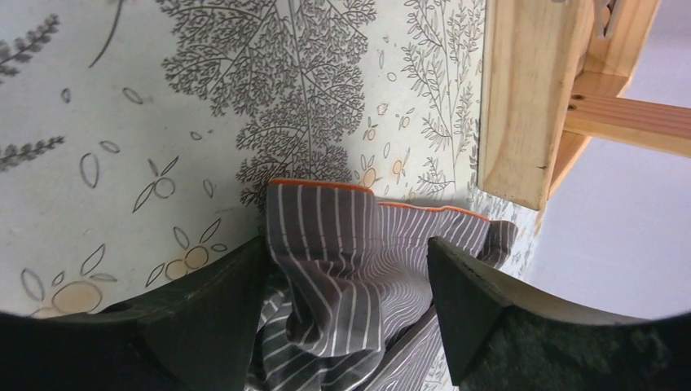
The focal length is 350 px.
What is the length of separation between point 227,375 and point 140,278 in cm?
4.9

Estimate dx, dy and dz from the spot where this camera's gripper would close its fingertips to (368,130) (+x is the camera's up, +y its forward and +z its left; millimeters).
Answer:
(52, 26, -11)

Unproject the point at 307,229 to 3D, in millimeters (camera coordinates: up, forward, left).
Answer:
(-11, 137, 16)

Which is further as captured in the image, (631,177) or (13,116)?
(631,177)

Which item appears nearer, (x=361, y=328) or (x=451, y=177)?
(x=361, y=328)

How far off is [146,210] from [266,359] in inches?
3.09

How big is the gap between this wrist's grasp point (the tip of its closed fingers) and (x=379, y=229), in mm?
52

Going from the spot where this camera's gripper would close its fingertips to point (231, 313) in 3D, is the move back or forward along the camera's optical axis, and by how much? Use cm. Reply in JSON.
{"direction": "back", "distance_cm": 5.0}

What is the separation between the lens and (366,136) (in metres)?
0.176

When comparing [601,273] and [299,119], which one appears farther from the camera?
[601,273]

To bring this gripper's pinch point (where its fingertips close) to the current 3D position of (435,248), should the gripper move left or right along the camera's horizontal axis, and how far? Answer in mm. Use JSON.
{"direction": "right", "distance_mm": 32}

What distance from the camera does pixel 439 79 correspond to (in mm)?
205

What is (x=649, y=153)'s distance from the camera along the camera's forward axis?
17.71 inches

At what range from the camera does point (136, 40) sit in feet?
0.307

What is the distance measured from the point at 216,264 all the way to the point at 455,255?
0.074 metres

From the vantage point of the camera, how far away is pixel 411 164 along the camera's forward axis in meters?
0.217

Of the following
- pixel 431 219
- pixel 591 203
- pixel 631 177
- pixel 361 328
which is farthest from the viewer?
pixel 591 203

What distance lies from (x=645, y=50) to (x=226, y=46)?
0.492 meters

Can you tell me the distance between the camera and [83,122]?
0.092 meters

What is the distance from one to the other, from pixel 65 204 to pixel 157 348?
6.0cm

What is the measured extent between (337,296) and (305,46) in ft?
0.306

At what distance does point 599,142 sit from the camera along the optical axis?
48.2 centimetres

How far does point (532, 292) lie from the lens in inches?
3.38

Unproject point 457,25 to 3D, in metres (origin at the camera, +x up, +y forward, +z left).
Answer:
(0.098, 0.198, -0.061)

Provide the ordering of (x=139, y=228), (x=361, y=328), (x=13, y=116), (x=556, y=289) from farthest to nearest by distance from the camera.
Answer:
(x=556, y=289), (x=361, y=328), (x=139, y=228), (x=13, y=116)

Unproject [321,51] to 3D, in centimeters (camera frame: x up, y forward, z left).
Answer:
(5.8, 13.8, 1.1)

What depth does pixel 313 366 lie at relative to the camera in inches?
6.08
